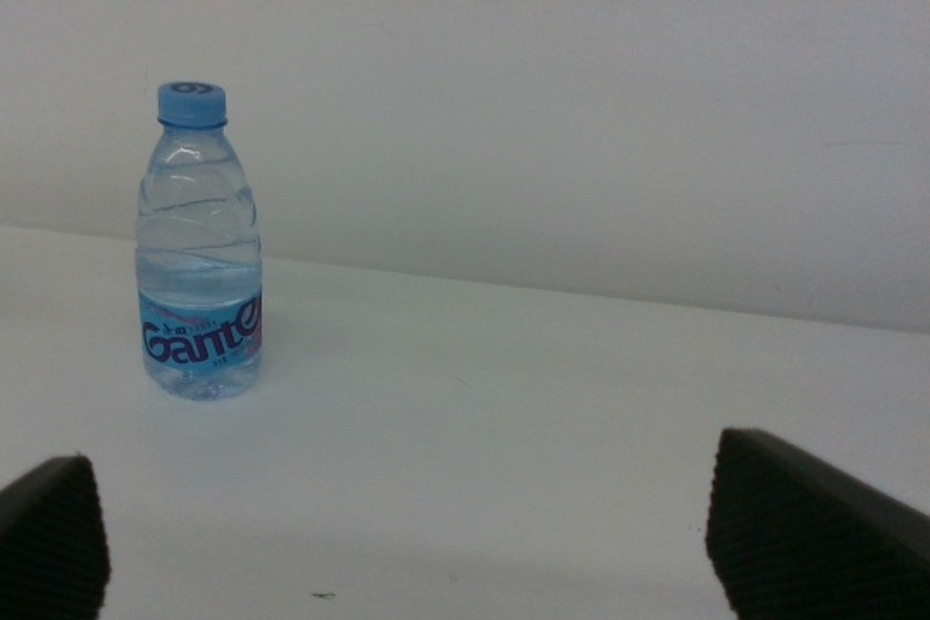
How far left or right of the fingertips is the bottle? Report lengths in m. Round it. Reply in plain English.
It comes to 0.09 meters left.

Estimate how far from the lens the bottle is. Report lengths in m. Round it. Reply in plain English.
0.38 meters, roughly.

